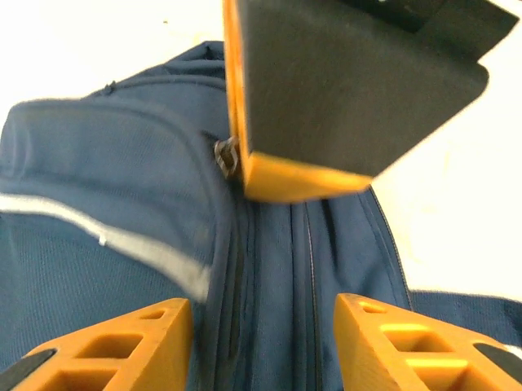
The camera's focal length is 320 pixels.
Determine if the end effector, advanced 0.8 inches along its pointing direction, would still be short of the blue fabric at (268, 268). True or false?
true
